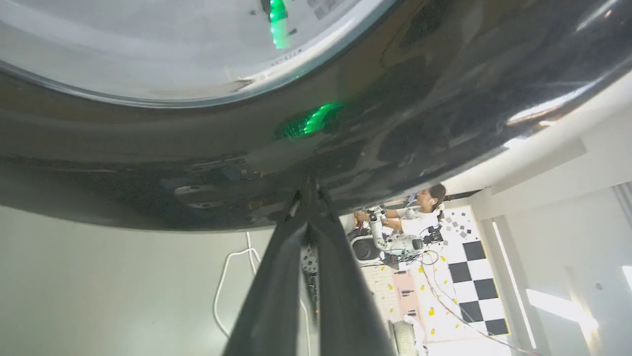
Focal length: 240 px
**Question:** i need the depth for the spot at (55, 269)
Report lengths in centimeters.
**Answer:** Around 38.6 cm.

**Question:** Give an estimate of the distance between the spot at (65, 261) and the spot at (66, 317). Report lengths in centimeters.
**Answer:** Around 9.4 cm.

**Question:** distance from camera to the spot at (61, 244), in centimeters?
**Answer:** Around 40.1 cm.

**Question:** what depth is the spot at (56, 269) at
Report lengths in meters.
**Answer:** Around 0.386 m.

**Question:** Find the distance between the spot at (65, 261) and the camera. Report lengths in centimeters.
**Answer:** Around 40.2 cm.

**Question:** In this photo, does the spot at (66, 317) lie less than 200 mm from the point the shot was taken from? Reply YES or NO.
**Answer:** NO.

